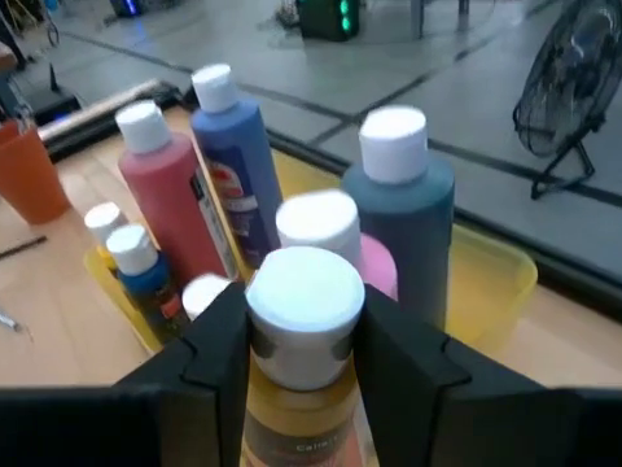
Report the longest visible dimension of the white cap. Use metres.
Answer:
About 0.033 m
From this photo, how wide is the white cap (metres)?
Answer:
About 0.023 m
